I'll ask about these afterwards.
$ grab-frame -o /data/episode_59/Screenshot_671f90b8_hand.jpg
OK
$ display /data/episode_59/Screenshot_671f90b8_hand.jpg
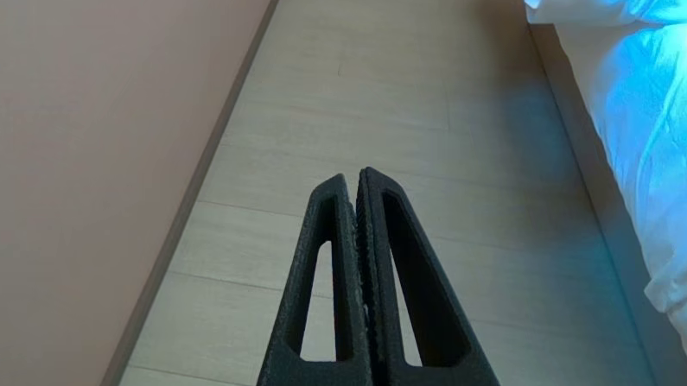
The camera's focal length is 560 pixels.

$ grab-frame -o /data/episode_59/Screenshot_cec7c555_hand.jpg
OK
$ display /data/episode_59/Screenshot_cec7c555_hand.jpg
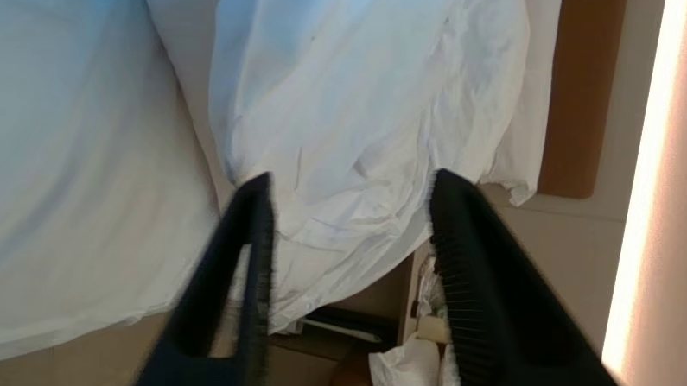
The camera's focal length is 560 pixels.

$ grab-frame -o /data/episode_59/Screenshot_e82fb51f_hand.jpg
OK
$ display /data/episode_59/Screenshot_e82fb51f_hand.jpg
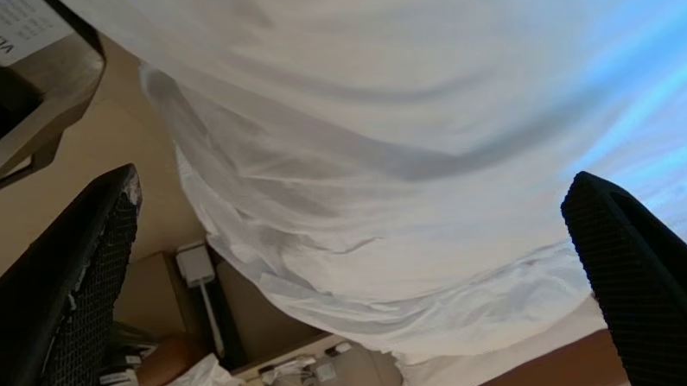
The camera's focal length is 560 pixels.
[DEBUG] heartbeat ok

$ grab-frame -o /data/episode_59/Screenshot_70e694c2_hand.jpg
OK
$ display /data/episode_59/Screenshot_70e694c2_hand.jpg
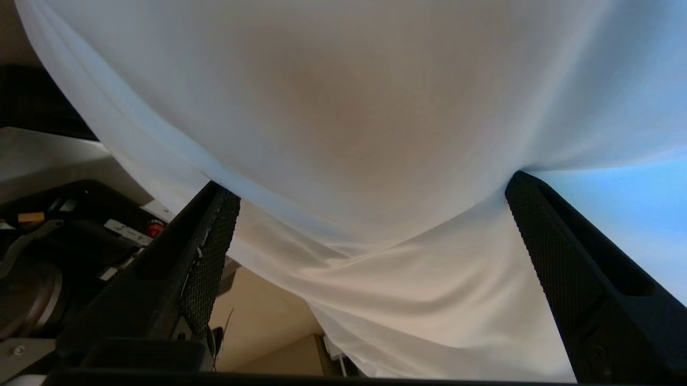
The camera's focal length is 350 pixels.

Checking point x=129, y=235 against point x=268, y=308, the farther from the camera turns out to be point x=268, y=308.
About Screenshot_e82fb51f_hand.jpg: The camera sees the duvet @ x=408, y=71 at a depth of 262 millimeters.
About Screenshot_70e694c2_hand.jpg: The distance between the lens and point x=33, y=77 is 423 millimeters.
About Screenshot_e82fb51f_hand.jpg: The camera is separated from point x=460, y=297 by 984 millimeters.
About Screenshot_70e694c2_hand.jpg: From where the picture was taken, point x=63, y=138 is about 378 millimeters away.
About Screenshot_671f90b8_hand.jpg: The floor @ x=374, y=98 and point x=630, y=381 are 880 millimeters apart.
